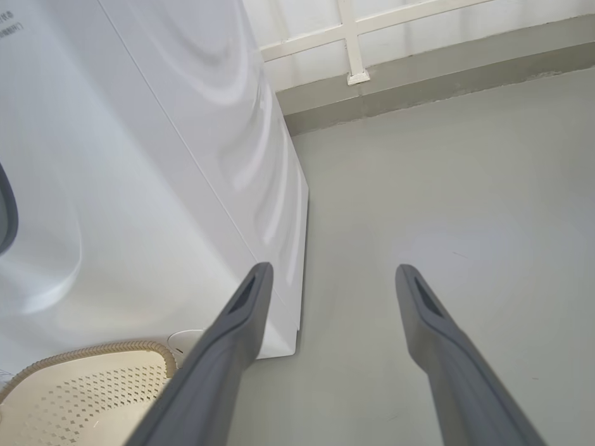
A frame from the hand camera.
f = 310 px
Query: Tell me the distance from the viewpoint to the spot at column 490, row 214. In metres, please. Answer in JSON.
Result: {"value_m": 0.471}
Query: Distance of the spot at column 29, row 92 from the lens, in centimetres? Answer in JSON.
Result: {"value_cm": 18.9}
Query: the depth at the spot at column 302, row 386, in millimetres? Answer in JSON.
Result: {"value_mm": 392}
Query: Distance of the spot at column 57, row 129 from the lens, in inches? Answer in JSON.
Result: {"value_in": 8.0}
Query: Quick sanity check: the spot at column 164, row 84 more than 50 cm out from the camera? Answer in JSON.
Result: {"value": false}
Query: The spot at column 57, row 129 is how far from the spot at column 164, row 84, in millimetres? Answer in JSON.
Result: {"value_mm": 79}
